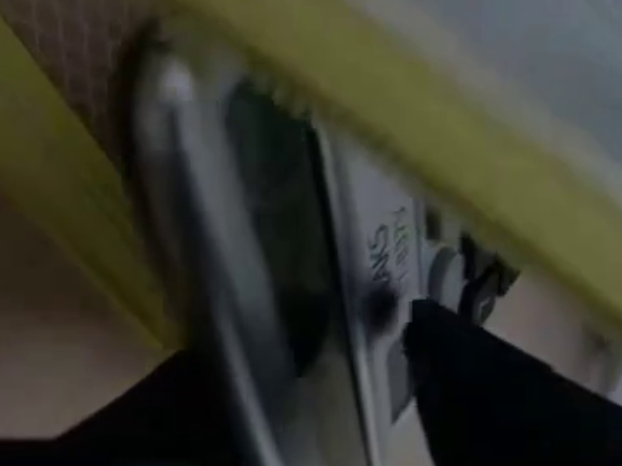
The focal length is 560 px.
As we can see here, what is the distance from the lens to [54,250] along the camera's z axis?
96 mm

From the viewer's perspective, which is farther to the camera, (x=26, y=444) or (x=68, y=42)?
(x=68, y=42)

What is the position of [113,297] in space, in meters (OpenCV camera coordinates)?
(-0.038, 0.012, 0.105)

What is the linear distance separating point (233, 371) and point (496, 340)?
0.04m

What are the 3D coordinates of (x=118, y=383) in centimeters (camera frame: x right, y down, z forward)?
(-3.9, 3.1, 11.2)

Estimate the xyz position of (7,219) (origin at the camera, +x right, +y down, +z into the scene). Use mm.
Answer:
(-50, -2, 89)

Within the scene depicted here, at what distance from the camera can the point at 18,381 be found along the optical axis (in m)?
0.10

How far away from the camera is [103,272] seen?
101 millimetres

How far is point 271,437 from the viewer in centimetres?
8.8

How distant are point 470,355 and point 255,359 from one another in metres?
0.03

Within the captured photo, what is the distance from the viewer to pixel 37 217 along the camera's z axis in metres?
0.09

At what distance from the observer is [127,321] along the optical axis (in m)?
0.11

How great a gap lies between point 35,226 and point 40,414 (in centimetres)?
3.7

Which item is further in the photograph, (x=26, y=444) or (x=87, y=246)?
(x=87, y=246)

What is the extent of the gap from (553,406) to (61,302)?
0.263 feet

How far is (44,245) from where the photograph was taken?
94 mm

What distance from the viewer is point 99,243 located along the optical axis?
98mm

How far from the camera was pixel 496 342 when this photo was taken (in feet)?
0.28
